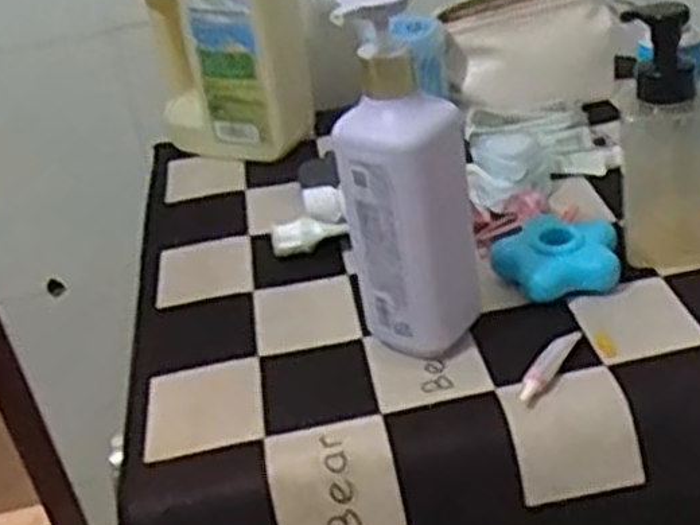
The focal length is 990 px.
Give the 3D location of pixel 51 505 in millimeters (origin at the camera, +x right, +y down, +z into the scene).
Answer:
(-427, 350, 1469)

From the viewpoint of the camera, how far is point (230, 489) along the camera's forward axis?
65.6 cm

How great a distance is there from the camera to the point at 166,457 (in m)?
0.673

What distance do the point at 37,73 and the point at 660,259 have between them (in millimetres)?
771

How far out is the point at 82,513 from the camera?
1.465m

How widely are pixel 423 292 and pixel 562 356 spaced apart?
0.353 ft

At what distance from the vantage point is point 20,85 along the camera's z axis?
3.945 feet

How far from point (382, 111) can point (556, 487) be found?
0.273m

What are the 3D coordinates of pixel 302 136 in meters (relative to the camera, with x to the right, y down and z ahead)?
(-0.049, -0.132, 1.046)

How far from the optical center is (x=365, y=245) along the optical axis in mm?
685

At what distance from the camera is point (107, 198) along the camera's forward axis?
1304 millimetres

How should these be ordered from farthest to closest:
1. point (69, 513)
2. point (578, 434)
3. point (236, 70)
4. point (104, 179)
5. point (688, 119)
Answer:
point (69, 513) > point (104, 179) > point (236, 70) > point (688, 119) > point (578, 434)

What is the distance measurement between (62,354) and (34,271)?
0.452ft

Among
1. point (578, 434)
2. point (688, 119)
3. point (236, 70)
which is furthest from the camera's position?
point (236, 70)

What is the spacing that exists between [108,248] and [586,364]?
32.52 inches

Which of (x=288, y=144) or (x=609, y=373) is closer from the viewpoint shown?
(x=609, y=373)

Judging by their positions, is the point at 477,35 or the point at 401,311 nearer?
the point at 401,311

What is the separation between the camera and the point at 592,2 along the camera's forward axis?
98.7 centimetres

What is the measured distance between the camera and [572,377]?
669 mm

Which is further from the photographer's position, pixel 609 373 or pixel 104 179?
pixel 104 179

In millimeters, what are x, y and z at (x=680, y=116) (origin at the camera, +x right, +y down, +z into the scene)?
(248, -110, 727)

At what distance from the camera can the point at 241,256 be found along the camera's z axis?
0.878 metres
